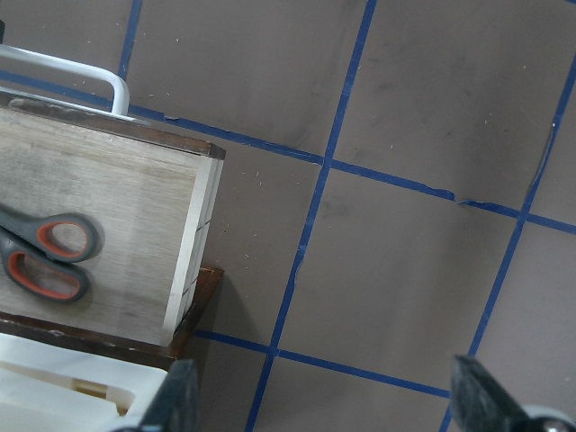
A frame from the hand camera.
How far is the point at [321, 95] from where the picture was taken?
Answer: 18.2 in
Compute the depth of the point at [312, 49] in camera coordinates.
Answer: 17.9 in
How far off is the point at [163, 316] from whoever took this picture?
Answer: 14.0 in
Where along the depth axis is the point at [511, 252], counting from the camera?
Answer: 19.4 in
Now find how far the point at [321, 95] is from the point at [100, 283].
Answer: 11.6 in
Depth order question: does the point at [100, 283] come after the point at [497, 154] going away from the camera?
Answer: No
